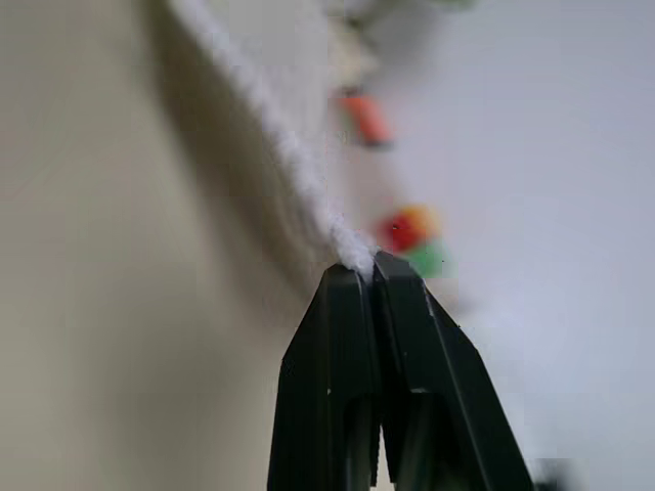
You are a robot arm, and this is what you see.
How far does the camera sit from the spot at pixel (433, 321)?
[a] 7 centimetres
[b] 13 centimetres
[a]

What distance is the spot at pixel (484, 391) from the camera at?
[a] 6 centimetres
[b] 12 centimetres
[a]

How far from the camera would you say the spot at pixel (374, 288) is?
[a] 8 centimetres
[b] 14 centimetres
[a]

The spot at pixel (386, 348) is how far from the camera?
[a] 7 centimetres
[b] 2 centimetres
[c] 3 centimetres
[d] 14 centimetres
[a]

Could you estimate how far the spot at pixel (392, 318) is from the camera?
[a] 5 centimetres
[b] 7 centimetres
[b]

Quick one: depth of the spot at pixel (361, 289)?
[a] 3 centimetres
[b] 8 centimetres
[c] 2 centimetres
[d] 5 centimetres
[b]

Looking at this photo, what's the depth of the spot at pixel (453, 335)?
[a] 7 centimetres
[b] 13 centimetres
[a]

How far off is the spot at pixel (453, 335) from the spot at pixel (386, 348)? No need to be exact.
1 centimetre

